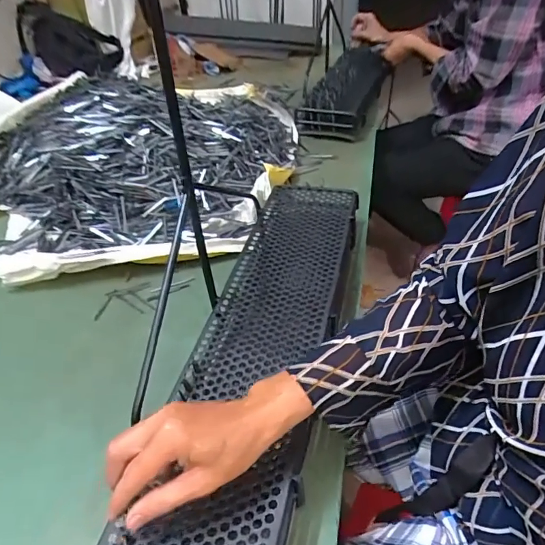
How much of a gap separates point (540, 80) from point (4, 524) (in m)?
1.277

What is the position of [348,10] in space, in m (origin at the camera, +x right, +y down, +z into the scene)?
(0.419, -1.381, 2.445)

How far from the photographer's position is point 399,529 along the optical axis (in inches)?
17.78

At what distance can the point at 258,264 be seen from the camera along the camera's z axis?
2.025ft

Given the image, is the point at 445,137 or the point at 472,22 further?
the point at 445,137

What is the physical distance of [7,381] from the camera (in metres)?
0.568

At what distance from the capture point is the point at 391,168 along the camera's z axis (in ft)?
3.620

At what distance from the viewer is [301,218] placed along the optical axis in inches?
28.19

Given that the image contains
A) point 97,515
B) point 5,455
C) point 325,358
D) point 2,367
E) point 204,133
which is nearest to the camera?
point 325,358

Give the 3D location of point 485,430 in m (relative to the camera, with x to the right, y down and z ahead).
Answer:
(0.206, 0.152, 0.383)

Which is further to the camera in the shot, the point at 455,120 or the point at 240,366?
the point at 455,120

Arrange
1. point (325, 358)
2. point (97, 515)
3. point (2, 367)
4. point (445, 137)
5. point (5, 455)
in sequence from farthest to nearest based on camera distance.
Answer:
point (445, 137) → point (2, 367) → point (5, 455) → point (97, 515) → point (325, 358)

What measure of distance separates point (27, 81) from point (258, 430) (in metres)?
1.524

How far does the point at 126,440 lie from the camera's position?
325mm

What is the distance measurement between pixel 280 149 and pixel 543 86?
65.1 centimetres

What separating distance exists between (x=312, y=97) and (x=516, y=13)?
47.1 cm

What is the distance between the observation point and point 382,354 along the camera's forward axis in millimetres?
360

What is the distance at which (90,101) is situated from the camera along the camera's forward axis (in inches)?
38.66

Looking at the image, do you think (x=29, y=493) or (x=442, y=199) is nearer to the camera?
(x=29, y=493)

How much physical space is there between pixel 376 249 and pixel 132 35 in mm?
1076

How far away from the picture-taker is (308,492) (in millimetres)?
411

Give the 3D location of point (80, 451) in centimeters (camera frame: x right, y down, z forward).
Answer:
(-21.1, 20.1, 48.8)

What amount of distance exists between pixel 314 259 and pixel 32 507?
43.3 centimetres
